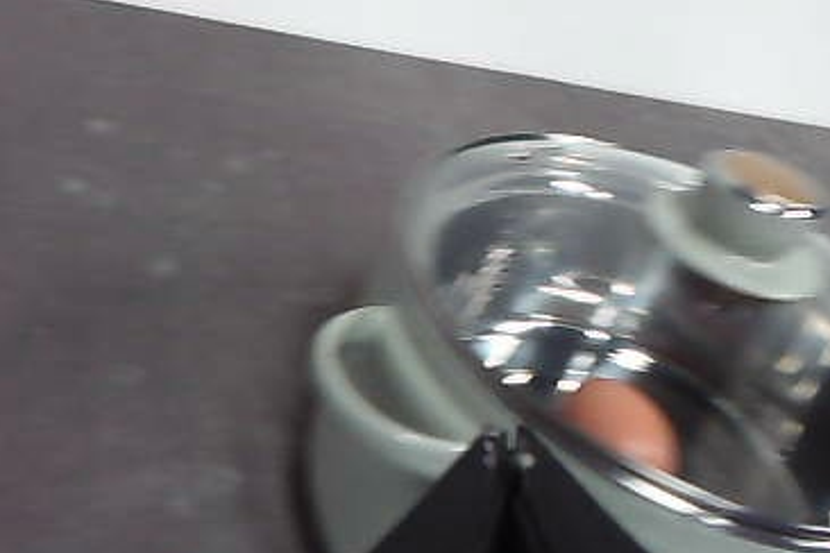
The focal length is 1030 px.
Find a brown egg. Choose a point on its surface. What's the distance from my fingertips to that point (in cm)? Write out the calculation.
Where the fingertips would meet: at (506, 461), depth ≈ 13.3 cm
Brown egg: at (624, 422), depth ≈ 40.9 cm
Forward = object depth - fingertip depth = 40.9 - 13.3 = 27.6 cm
Right of the fingertips ≈ 4.7 cm
Down from the fingertips ≈ 4.0 cm
Distance = √(forward² + right² + down²) = √(27.6² + 4.7² + 4.0²) = 28.3 cm
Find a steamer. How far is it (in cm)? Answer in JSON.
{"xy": [445, 431], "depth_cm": 31.7}
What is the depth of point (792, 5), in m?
0.997
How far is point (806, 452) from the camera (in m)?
0.459
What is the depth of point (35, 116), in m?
0.610
